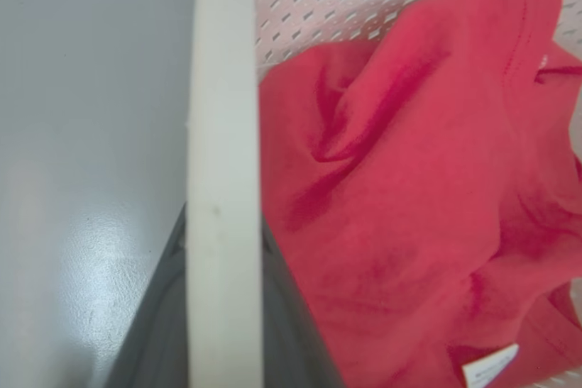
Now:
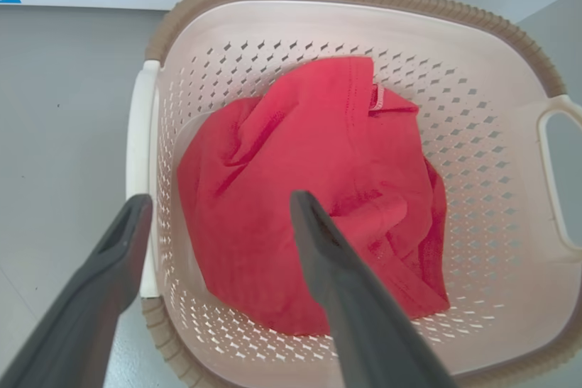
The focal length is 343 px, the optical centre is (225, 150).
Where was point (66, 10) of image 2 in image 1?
out of view
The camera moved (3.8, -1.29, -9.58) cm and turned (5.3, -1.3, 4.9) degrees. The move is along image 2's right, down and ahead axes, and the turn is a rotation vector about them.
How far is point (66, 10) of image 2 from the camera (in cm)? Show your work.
Same point in image 1: out of view, so can't triangulate
Depth by eye ≈ 33.2 cm
